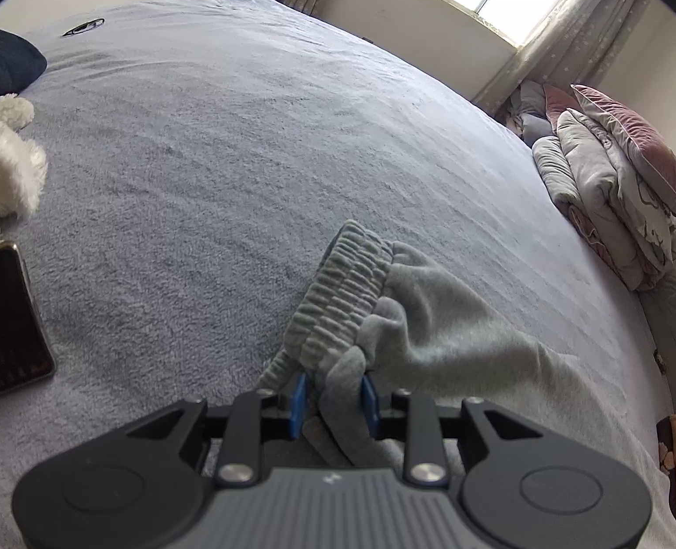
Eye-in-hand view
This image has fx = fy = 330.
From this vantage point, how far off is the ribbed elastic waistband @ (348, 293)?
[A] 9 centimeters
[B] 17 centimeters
B
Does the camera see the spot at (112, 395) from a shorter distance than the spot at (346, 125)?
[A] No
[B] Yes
B
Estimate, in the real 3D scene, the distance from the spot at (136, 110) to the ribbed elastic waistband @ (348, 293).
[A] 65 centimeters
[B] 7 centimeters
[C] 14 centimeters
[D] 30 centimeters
D
